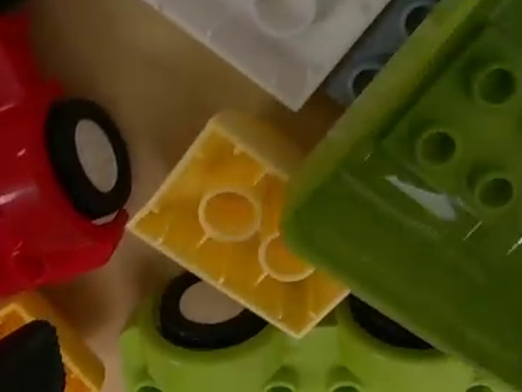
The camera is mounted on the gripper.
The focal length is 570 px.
**fingertips—the yellow brick @ (232, 211) distance?**
3.5 cm

